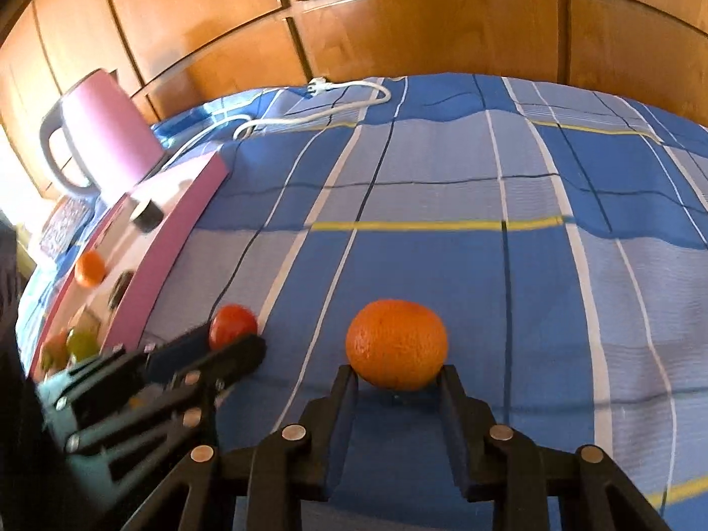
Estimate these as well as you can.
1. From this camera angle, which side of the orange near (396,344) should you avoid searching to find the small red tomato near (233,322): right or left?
right
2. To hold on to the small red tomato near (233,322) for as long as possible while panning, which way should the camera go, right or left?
left
